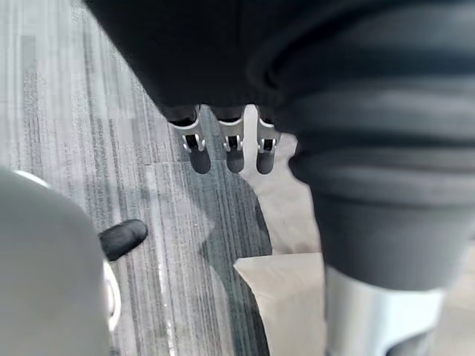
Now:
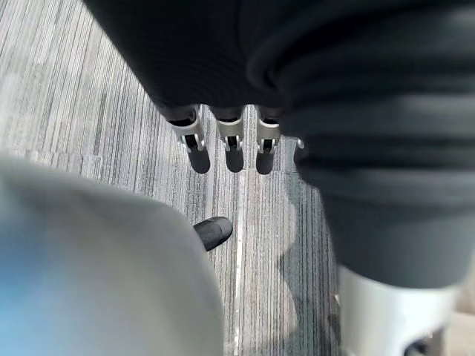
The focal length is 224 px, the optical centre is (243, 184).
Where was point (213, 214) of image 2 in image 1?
[122, 217]
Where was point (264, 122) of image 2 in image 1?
on the gripper
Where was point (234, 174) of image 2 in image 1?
[139, 171]
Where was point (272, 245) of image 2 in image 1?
[192, 234]
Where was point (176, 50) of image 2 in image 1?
on the gripper
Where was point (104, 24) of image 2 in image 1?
on the gripper
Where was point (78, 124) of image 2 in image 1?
out of view
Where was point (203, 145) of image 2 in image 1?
on the gripper
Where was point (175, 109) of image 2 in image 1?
on the gripper
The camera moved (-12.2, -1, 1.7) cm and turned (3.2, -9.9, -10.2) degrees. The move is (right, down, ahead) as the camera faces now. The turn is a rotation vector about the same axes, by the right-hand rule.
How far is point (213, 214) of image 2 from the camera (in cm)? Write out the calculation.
Match in image 1: (122, 217)
Lens distortion: small
Corrected for the turn = (122, 217) rotated by (-3.2, 9.9, 10.2) degrees = (163, 210)
Parallax in x = 163 − 213 = -50 px
Pixels from centre = 163 − 243 = -80 px
Depth = (focal length × move right − pixels from centre × move ahead) ÷ parallax = (224 × (-12.2) − (-80) × 1.7) ÷ (-50) = (-2732.8 − (-136)) ÷ (-50) = -2596.8 ÷ (-50) = 51.9 cm
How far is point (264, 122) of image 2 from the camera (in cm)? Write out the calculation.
Match in image 1: it moves with the camera, so can't triangulate
Depth by eye ≈ 13.6 cm
